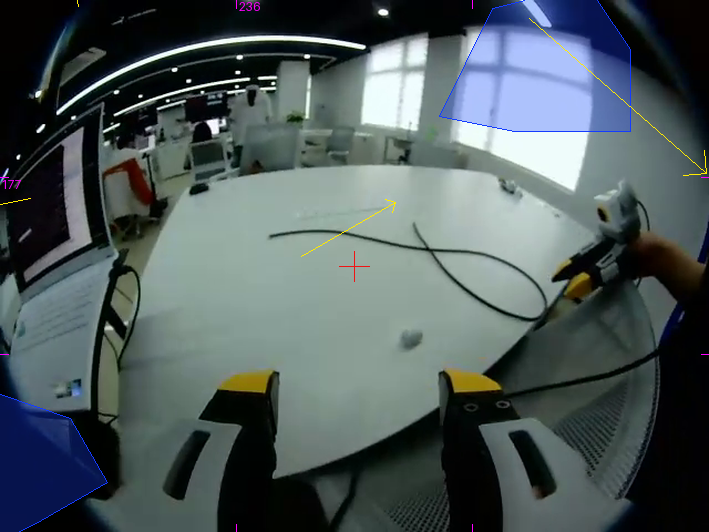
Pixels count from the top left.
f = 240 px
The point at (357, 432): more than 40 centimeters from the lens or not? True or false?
False

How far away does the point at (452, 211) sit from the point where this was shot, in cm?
80.6 centimeters

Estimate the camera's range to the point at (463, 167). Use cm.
237.3 centimeters

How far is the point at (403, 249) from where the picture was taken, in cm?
55.1 centimeters

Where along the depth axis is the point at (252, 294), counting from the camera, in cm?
39.0 centimeters

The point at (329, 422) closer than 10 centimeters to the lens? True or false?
False

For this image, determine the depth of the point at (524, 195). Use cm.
134.2 centimeters

